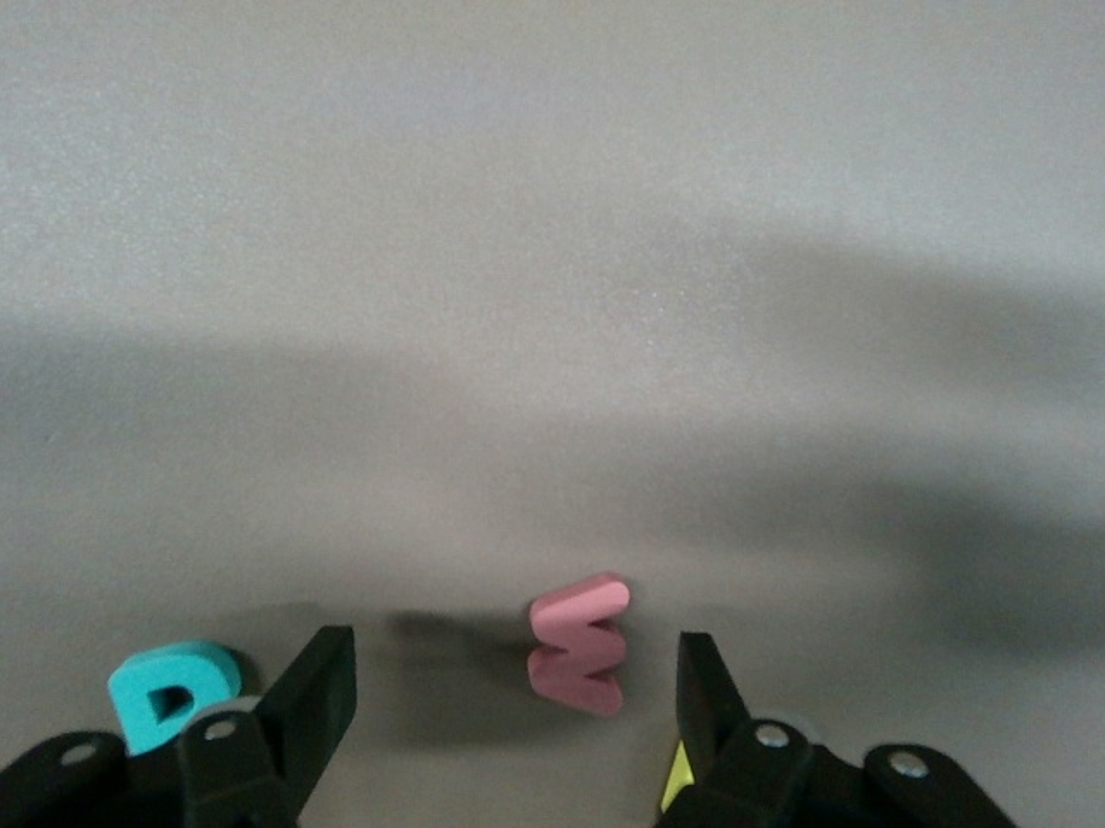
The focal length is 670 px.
<question>For the teal uppercase letter at (170, 692) to end up at the red w-shaped lowercase letter at (582, 644), does it shift right or left?
A) left B) right</question>
<answer>B</answer>
<question>Looking at the gripper camera image, is the red w-shaped lowercase letter at (582, 644) narrower than 1 cm?
A) Yes B) No</question>
<answer>B</answer>
